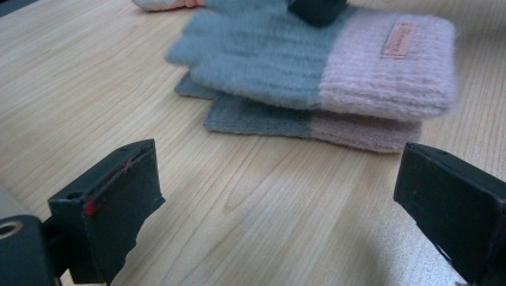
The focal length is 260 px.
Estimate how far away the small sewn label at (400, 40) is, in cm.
11.8
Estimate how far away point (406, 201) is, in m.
0.087
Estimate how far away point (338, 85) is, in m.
0.120
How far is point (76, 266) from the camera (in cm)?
6.5
